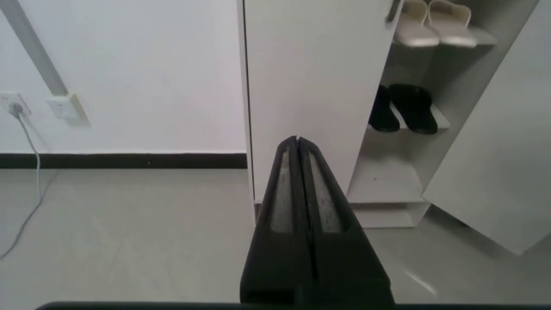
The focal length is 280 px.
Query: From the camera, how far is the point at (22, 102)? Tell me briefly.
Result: The point at (22, 102) is at a depth of 90.8 centimetres.
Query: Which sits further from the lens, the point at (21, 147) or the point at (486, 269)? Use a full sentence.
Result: Measured from the camera, the farther of the point at (486, 269) and the point at (21, 147) is the point at (21, 147).
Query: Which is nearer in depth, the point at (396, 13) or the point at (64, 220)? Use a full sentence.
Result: Between the point at (64, 220) and the point at (396, 13), the nearer to the camera turns out to be the point at (396, 13).
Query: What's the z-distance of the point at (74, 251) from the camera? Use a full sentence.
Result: The distance from the camera to the point at (74, 251) is 86.5 centimetres.
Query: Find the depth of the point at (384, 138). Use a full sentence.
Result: In camera coordinates, the point at (384, 138) has a depth of 101.4 centimetres.
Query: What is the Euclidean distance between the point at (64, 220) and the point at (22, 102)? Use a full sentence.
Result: Between the point at (64, 220) and the point at (22, 102), the distance is 40.6 centimetres.
